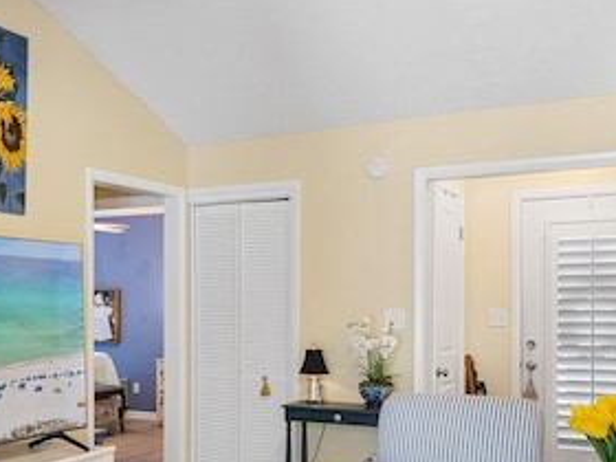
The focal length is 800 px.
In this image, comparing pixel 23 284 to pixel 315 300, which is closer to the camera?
pixel 23 284

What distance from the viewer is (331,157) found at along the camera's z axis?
5261 mm

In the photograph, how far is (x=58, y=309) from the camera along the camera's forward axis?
375 cm

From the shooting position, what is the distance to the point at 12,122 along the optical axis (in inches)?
159

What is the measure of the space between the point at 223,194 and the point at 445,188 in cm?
146

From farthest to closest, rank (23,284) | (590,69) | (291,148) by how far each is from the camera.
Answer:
1. (291,148)
2. (590,69)
3. (23,284)

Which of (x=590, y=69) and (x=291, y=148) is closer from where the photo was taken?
(x=590, y=69)

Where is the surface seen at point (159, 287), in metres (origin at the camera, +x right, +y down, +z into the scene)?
(-1.77, 0.66, 9.38)

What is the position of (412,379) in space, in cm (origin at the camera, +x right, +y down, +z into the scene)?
(62, 90, 489)

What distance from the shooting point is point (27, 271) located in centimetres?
360

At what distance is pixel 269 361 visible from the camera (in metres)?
5.31

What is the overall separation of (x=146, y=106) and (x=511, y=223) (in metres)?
2.62

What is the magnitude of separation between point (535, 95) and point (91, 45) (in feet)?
8.29

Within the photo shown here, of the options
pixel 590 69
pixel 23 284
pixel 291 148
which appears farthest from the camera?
pixel 291 148

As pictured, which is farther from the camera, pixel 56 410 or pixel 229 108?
pixel 229 108

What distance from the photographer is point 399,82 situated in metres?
4.81

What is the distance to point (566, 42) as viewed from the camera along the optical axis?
4.38m

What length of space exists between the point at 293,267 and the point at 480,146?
1.36 metres

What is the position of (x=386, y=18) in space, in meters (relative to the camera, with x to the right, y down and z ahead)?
(0.38, -1.08, 4.37)

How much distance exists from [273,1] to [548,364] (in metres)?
3.04

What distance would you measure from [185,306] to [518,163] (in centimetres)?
230

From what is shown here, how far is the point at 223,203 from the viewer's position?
552cm

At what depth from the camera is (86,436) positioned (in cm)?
426
